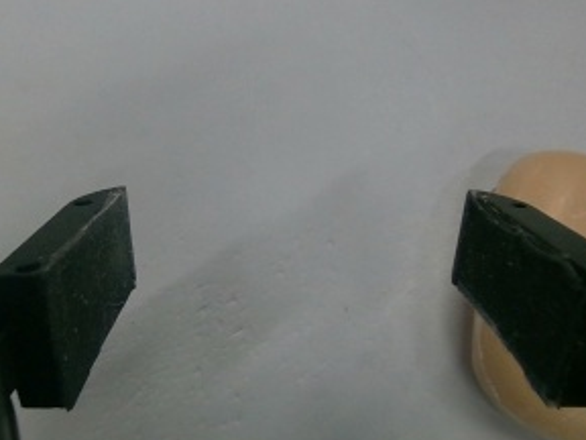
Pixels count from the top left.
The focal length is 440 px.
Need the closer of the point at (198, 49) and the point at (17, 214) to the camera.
The point at (17, 214).
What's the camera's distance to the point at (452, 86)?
Around 18.3 centimetres.
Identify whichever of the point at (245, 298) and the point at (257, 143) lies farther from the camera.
The point at (257, 143).
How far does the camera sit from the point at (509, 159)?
Around 17.3 centimetres.
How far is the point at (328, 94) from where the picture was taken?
Around 17.1 centimetres.
